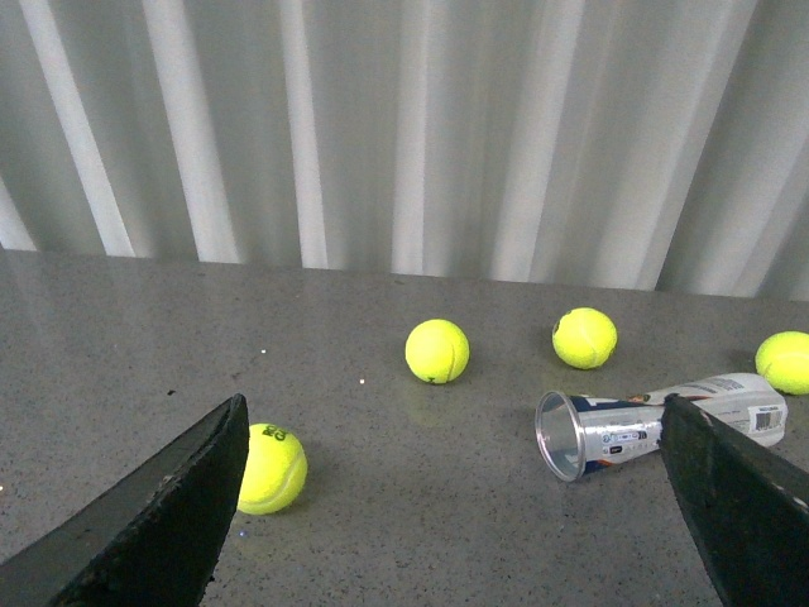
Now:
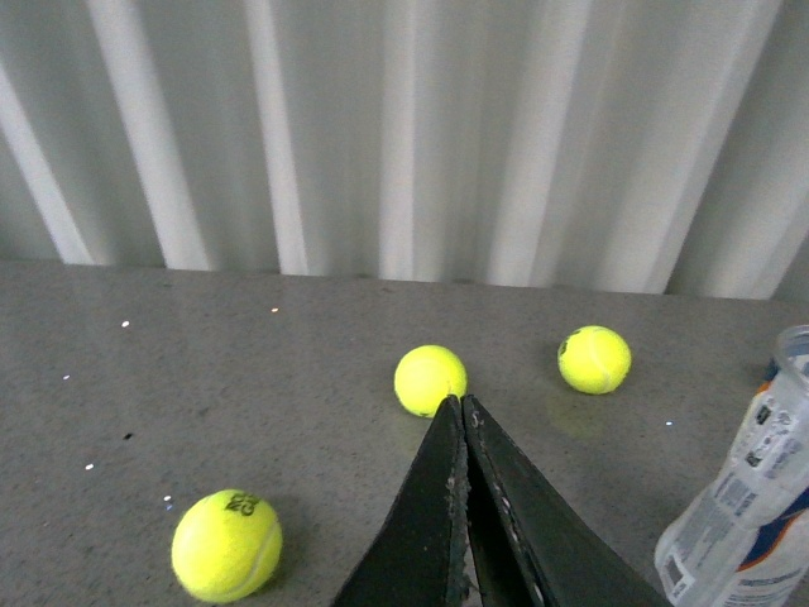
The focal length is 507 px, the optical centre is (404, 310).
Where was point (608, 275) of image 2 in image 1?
[602, 272]
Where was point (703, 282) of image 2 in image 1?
[690, 281]
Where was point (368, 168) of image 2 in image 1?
[384, 172]
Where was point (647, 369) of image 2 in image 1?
[634, 351]
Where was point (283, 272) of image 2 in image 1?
[305, 265]
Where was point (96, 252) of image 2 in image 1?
[138, 246]
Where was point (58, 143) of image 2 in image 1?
[113, 147]
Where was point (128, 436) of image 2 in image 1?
[171, 393]
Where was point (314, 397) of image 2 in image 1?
[333, 366]
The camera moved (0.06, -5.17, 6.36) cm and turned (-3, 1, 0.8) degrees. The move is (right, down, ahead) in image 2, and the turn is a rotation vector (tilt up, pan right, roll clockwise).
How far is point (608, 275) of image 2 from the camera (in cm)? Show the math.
In image 1: (602, 272)
Lens distortion: small
Without the rotation = (602, 272) rotated by (3, -1, -0.8) degrees = (592, 243)
Disparity in y = 243 - 275 = -32 px
Pixels from centre = 243 - 310 = -67 px
Depth = (focal length * move down - pixels from centre * move ahead) / disparity = (507 * (-5.17) - (-67) * 6.36) / (-32) = (-2621.19 - (-426.12)) / (-32) = -2195.07 / (-32) = 68.6 cm
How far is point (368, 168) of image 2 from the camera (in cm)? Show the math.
In image 1: (384, 172)
Lens distortion: small
Without the rotation = (384, 172) rotated by (3, -1, -0.8) degrees = (373, 143)
Disparity in y = 143 - 168 = -25 px
Pixels from centre = 143 - 310 = -167 px
Depth = (focal length * move down - pixels from centre * move ahead) / disparity = (507 * (-5.17) - (-167) * 6.36) / (-25) = (-2621.19 - (-1062.12)) / (-25) = -1559.07 / (-25) = 62.4 cm
